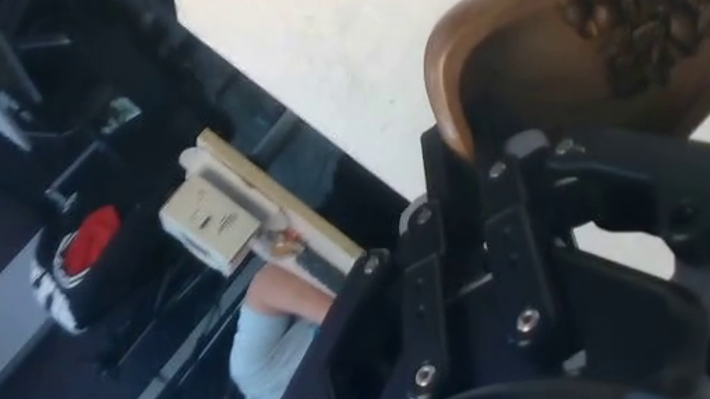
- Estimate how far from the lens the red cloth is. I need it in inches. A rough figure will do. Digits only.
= 106
